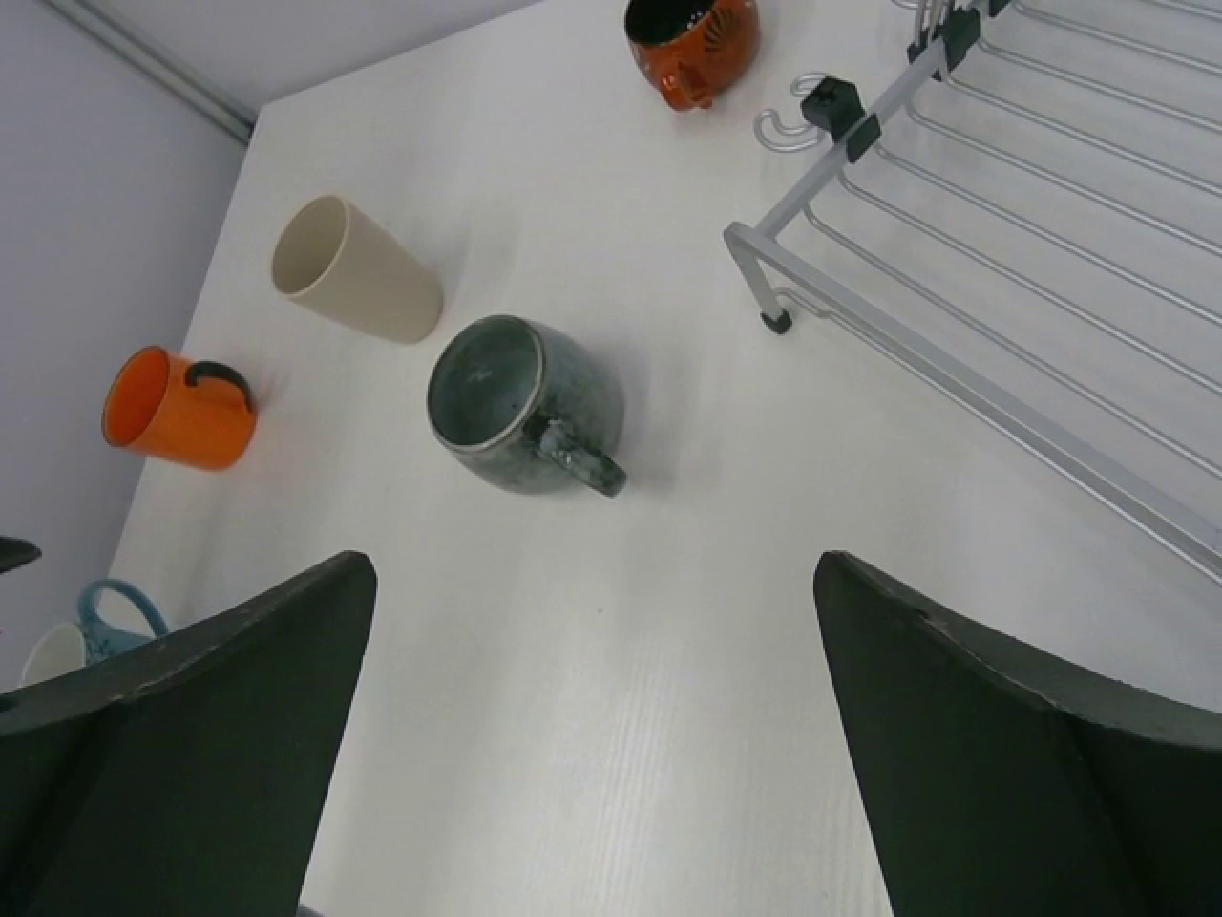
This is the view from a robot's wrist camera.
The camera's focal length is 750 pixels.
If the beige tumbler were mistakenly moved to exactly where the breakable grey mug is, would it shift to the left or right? right
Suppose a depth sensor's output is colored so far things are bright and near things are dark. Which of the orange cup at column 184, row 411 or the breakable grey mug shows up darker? the breakable grey mug
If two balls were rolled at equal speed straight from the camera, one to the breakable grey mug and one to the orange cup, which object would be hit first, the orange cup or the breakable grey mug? the breakable grey mug
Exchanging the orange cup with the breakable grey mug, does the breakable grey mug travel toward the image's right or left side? left
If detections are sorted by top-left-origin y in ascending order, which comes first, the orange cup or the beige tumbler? the beige tumbler
